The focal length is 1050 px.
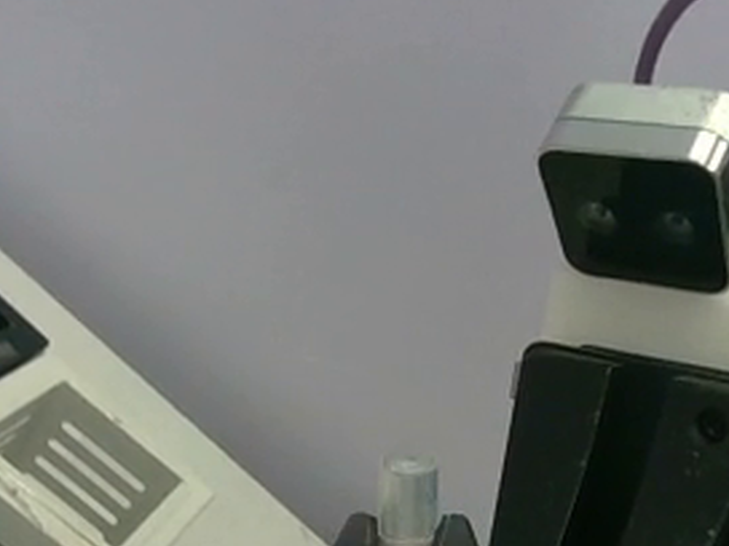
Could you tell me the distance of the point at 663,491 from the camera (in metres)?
0.21

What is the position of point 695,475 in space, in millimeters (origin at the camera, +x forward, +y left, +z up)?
(206, -68, -41)

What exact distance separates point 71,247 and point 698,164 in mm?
693

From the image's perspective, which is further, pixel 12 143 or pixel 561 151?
pixel 12 143

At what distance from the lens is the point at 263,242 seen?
2.609 ft

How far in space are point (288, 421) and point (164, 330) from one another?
0.12 meters

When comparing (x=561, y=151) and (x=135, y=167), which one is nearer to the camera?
(x=561, y=151)

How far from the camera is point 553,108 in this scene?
2.358 feet

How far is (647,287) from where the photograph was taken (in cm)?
23.9

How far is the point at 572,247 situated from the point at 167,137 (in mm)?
596

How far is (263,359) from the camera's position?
81.3 cm

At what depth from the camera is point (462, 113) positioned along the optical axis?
0.74 metres

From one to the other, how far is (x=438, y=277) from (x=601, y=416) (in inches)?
21.31

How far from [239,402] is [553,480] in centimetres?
62.4

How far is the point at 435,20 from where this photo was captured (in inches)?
28.76

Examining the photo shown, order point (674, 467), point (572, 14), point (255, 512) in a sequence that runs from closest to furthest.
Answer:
point (674, 467) < point (572, 14) < point (255, 512)

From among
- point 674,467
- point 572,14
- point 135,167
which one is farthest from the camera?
point 135,167

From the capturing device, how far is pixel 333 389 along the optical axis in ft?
2.63

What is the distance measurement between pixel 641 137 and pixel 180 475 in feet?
1.16

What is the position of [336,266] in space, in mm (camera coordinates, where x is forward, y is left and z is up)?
(783, 20, 3)

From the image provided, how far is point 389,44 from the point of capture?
29.22 inches

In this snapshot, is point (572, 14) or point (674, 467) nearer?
point (674, 467)

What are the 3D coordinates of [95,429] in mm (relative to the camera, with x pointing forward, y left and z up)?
(514, 130, -77)
